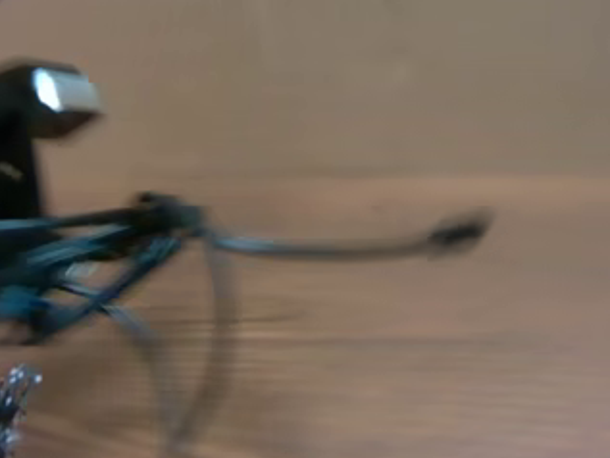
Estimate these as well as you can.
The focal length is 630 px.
Could you estimate how far pixel 176,189 is from the camera? In centimeters, please. Format: JSON
=> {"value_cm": 72.5}
Checking: how far is pixel 318,401 from my camera right now? In centimeters, please. Format: JSON
=> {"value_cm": 38.0}
Could you check which is nearer to the camera, pixel 305,56 or pixel 537,364? Format: JSON
=> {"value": "pixel 537,364"}
Camera distance of pixel 70,95? In centimeters, please. Format: JSON
=> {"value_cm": 35.3}
Say the depth of pixel 241,124. In centimeters, please. Format: JSON
=> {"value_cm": 70.8}
Please estimate how far pixel 537,364 lies from pixel 241,124. In centimeters, please. Format: JSON
=> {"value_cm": 44.4}
